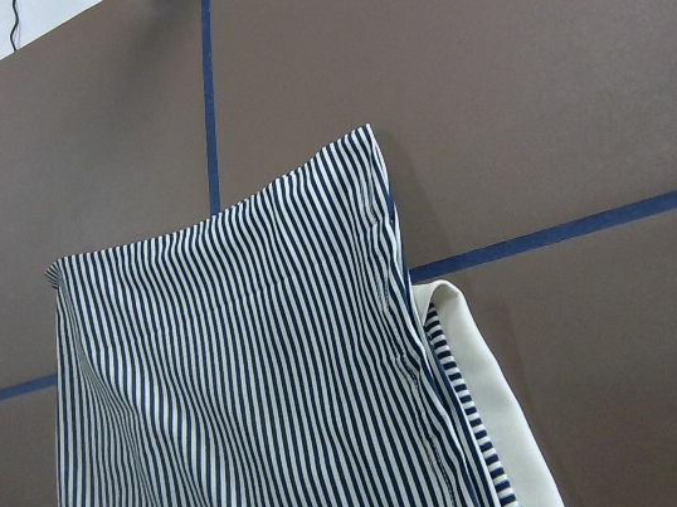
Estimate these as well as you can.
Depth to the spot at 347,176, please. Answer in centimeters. 40.8 centimeters
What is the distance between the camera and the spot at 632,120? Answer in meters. 0.335 meters
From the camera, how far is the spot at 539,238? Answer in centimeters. 33.9 centimeters
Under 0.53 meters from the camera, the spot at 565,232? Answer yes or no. Yes
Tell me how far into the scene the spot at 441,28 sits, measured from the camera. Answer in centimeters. 41.9 centimeters
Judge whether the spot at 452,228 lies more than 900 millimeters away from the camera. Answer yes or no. No
